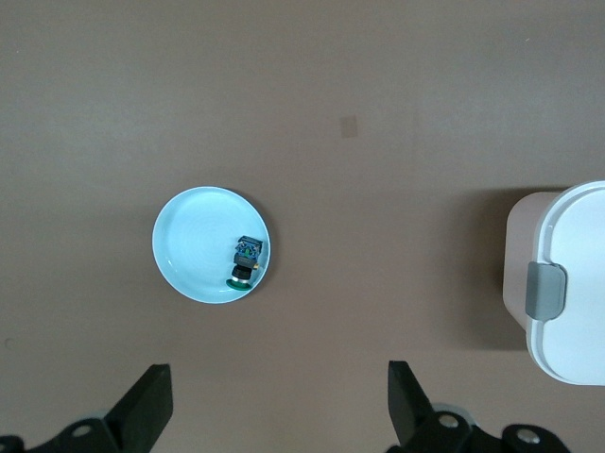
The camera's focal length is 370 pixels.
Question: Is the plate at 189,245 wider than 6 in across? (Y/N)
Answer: Y

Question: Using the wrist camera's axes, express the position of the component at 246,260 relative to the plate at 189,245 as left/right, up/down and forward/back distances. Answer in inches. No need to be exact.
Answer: right 4, then down 1, then back 1

